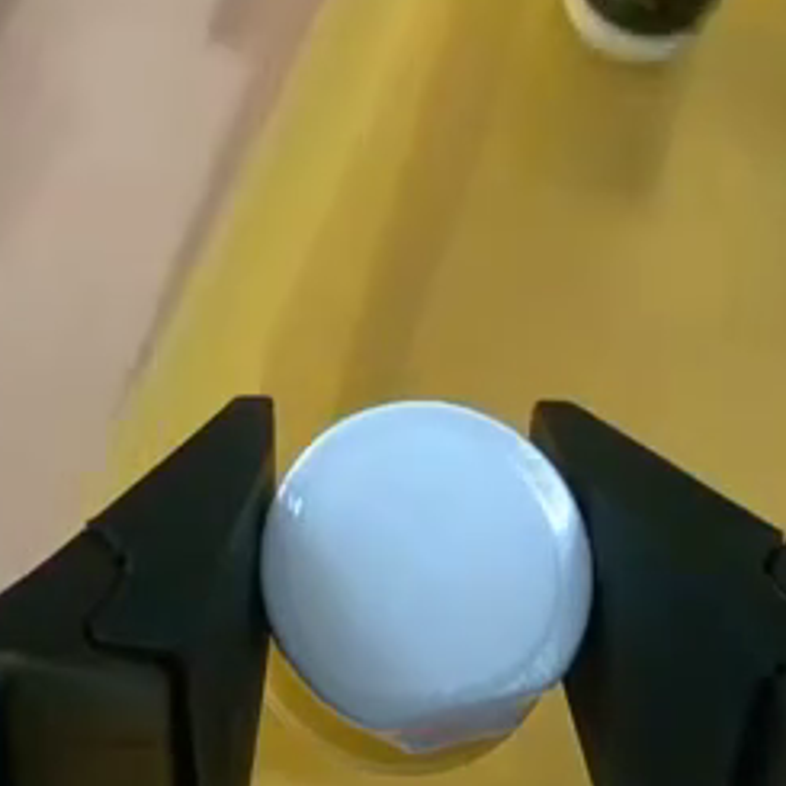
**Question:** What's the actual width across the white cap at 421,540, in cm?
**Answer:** 2.7

